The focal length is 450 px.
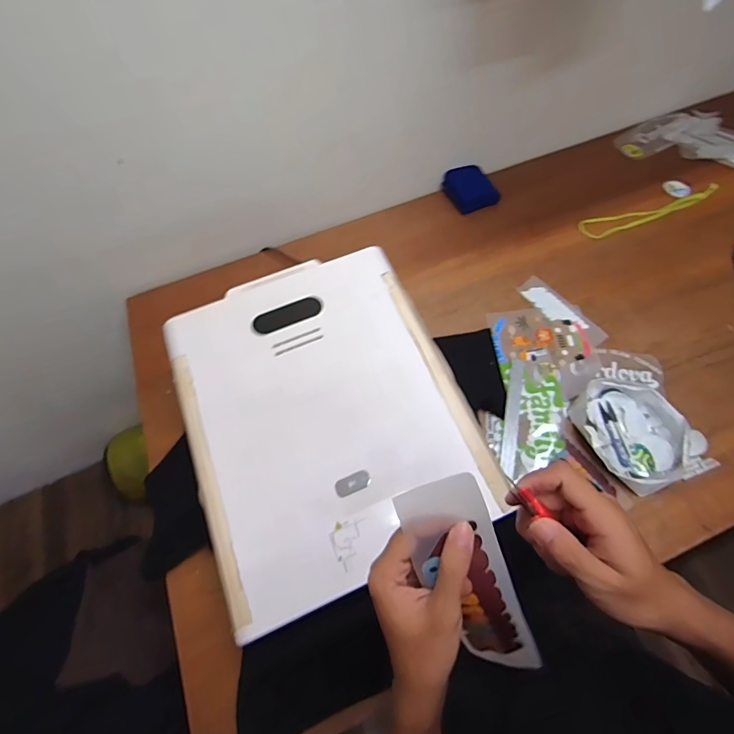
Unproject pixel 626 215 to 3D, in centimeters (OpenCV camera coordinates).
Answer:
(62.2, -36.3, 101.9)

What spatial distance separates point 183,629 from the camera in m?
0.72

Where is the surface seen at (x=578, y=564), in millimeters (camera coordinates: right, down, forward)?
(135, 125, 287)

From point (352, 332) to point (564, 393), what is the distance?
1.394 feet

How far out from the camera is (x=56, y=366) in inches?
68.28

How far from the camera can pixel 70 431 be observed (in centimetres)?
181.1

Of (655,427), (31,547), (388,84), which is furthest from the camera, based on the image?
(31,547)

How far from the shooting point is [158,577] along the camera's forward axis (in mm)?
793

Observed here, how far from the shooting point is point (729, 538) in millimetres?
1368

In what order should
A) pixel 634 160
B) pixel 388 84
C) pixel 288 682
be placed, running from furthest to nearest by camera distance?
pixel 634 160 > pixel 388 84 > pixel 288 682

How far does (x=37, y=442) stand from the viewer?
175.0cm

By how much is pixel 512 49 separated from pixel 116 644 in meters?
1.51

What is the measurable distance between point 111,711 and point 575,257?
1326 millimetres

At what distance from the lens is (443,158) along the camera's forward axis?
108.9 centimetres

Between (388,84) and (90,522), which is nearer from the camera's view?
(388,84)

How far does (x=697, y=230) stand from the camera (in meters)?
0.98

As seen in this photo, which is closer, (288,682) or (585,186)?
(288,682)

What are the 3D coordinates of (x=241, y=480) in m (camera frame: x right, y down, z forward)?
(-0.186, 0.167, 0.683)

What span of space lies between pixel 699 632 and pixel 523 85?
1.13 metres

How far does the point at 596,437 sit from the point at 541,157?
30.78 inches

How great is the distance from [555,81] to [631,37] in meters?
0.20

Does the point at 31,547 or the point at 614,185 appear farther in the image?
the point at 31,547

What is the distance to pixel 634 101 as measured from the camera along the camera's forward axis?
110.3 centimetres
